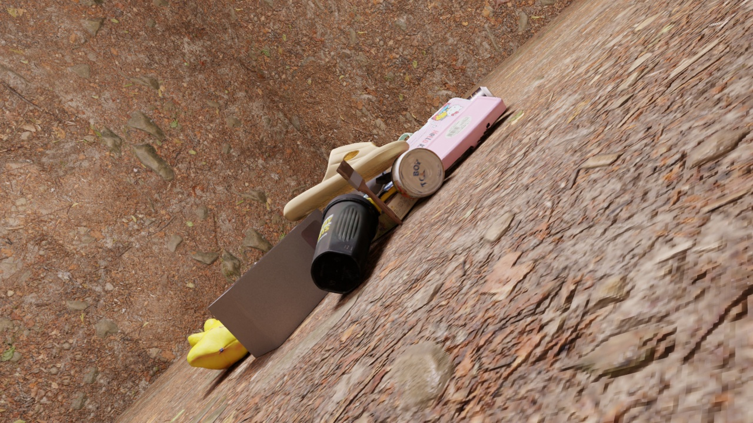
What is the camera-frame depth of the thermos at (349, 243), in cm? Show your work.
Edge pixels: (356, 194), (333, 292)
Physical size across the view ≈ 15.7 cm
Size in the image = √((356 - 333)² + (292 - 194)²) = 101 px
Focal length ≈ 540 px
Distance = focal length × physical size / size in the image = 540 × 15.7 / 101 = 83.9 cm
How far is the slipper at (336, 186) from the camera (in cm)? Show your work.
Edge pixels: (287, 219), (403, 141)
Physical size across the view ≈ 25.3 cm
Size in the image = √((403 - 287)² + (219 - 141)²) = 140 px
Distance = focal length × physical size / size in the image = 540 × 25.3 / 140 = 97.6 cm
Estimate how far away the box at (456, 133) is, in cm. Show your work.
Edge pixels: (409, 148), (506, 106)
Physical size across the view ≈ 20.4 cm
Size in the image = √((506 - 409)² + (148 - 106)²) = 106 px
Distance = focal length × physical size / size in the image = 540 × 20.4 / 106 = 103.9 cm
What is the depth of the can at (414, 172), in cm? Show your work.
Edge pixels: (391, 172), (444, 172)
Physical size across the view ≈ 9.2 cm
Size in the image = 444 - 391 = 53 px
Distance = focal length × physical size / size in the image = 540 × 9.2 / 53 = 93.7 cm
